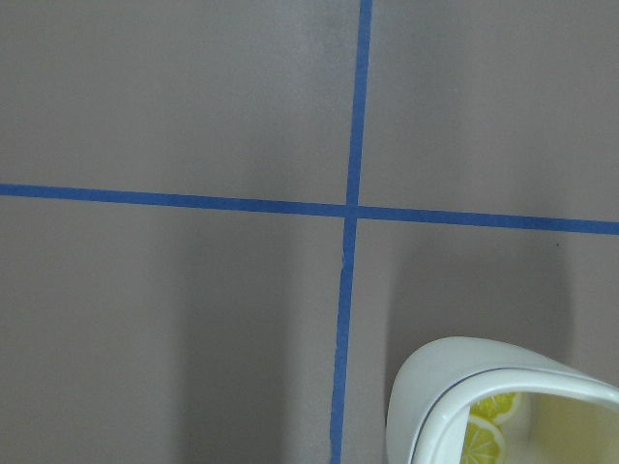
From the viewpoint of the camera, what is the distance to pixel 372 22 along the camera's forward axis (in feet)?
1.22

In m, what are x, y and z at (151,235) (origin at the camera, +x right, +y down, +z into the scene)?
(-0.132, 0.004, 0.372)

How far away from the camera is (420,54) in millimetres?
368

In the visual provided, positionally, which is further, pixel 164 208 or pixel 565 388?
pixel 164 208

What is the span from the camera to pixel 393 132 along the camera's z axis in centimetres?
36.6

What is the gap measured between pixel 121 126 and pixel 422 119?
25.1cm

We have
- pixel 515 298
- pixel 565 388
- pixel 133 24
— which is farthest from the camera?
pixel 133 24

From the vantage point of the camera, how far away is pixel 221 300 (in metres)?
0.37

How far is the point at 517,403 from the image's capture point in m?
0.34

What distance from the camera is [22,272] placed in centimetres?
37.6

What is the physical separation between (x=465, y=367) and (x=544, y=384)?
40mm

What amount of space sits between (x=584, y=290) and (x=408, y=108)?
20.2 cm

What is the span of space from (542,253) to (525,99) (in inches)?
4.96

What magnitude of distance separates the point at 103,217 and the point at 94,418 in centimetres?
16.5

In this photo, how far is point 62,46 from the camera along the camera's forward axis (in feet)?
1.26

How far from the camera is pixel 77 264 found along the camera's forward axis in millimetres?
374

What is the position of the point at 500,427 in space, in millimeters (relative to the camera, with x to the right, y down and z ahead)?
(146, 151, 342)

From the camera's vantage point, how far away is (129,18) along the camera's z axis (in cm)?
38.1

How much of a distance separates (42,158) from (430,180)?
32.7 centimetres

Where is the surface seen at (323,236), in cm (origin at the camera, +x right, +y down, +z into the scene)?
(1.0, 0.5, 36.5)

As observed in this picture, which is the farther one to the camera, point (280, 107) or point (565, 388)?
point (280, 107)

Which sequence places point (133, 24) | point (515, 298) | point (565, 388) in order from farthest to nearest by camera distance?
point (133, 24) > point (515, 298) > point (565, 388)

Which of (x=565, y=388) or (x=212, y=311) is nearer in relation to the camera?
(x=565, y=388)
